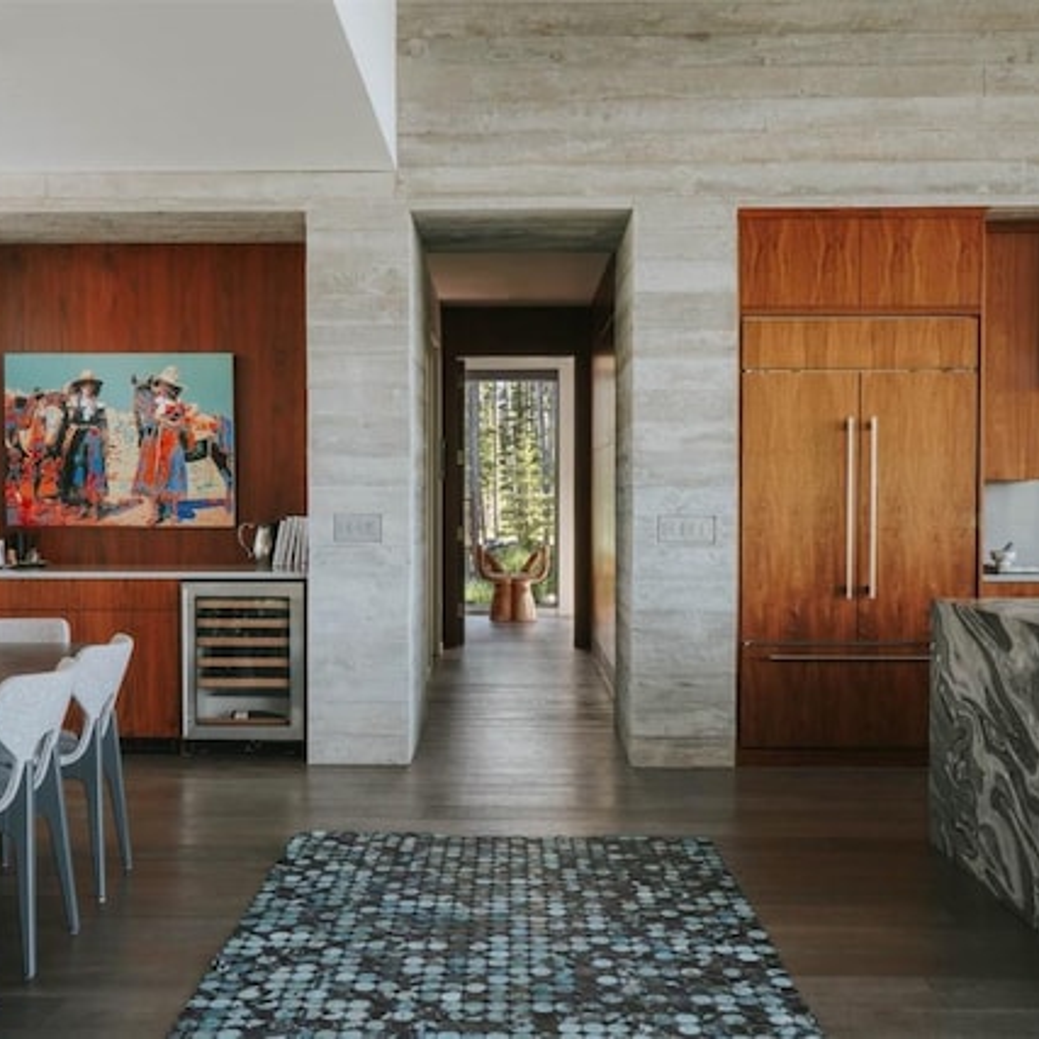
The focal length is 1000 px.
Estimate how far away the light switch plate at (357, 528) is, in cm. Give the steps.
Endpoints: (332, 528), (382, 528)
Physical span: about 24.7 cm
Span in the image = 382 - 332 = 50 px
Distance from the camera = focal length * physical span / span in the image = 1000 * 24.7 / 50 = 494.0 cm
